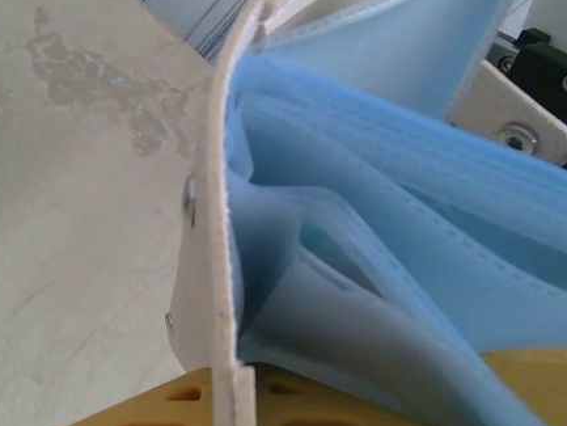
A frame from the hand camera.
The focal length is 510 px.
does the camera sit more than 80 centimetres from pixel <155, 262>
Answer in JSON.
Answer:
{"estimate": false}
Let me know the depth of pixel <453, 414>. (in centimetres) Roughly is fine. Answer in JSON.
Answer:
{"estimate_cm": 7}
What is the depth value of pixel <233, 3> (centimetres)? Roughly is fine. Answer in JSON.
Answer:
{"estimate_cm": 64}
So how far away from us is pixel <565, 321> in this picture (centimetres)? Roughly is fine. Answer in JSON.
Answer:
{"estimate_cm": 8}
